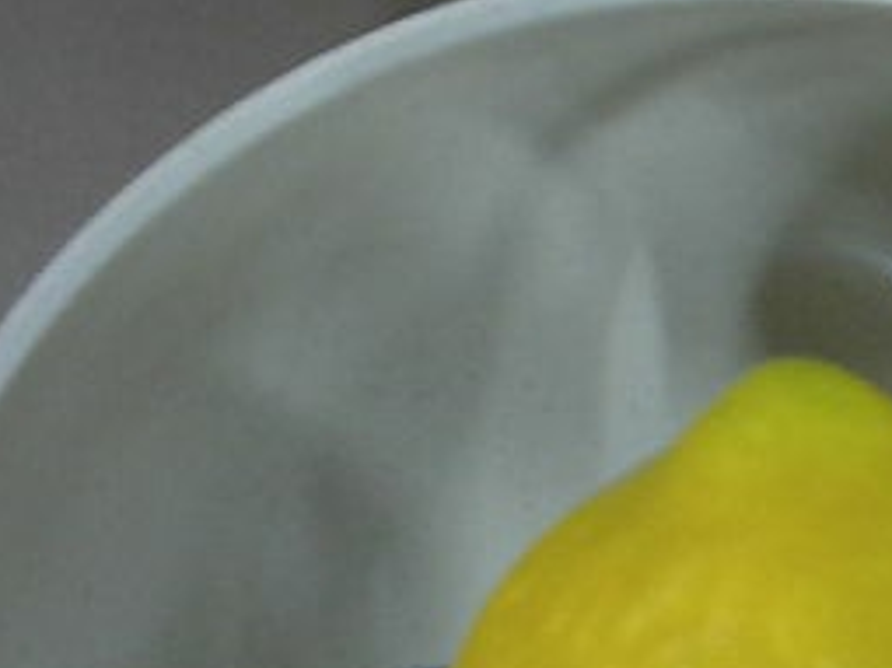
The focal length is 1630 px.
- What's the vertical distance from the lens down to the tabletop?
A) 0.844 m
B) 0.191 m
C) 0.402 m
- B
